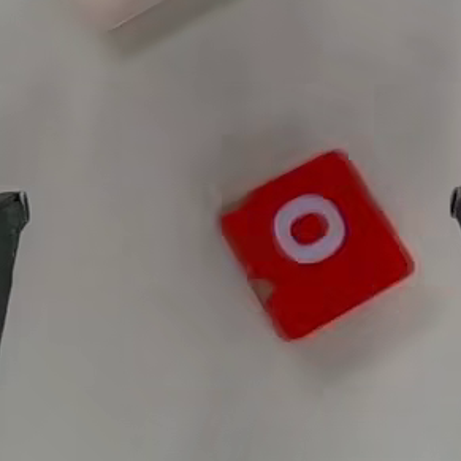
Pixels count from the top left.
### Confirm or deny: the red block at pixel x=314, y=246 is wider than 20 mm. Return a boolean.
true

